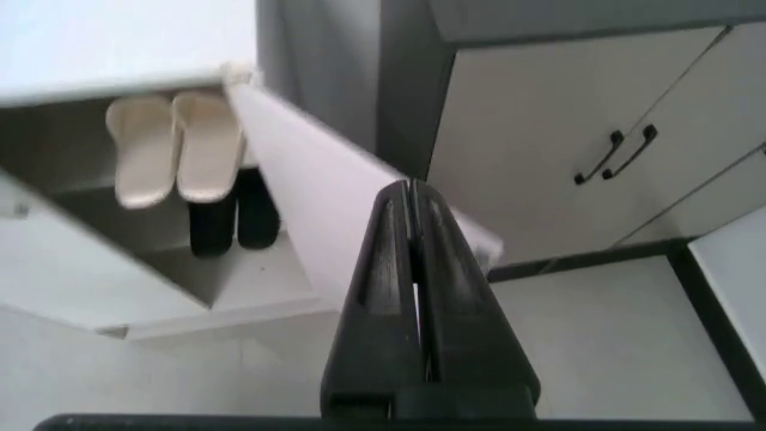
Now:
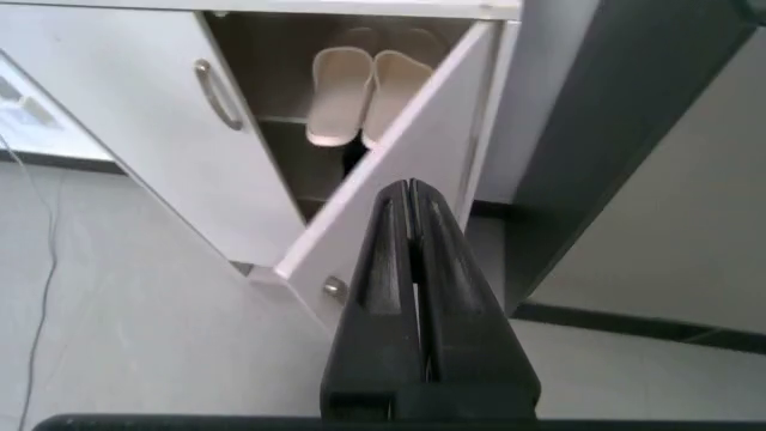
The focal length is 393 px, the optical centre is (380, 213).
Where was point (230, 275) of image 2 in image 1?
[103, 341]
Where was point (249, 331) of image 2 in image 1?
[142, 392]
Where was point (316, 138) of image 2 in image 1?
[130, 198]
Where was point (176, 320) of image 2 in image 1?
[49, 410]
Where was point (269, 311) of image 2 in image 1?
[160, 365]
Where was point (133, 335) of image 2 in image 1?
out of view
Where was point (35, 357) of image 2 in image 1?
out of view
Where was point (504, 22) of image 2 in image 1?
[262, 71]
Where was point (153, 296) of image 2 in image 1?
[11, 393]
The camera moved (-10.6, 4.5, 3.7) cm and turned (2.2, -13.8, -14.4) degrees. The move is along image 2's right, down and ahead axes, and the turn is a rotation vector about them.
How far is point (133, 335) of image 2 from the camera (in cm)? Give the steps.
Match in image 1: out of view, so can't triangulate
Depth ~ 118.8 cm
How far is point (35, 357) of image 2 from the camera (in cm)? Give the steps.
Match in image 1: out of view, so can't triangulate
Depth ~ 120.4 cm
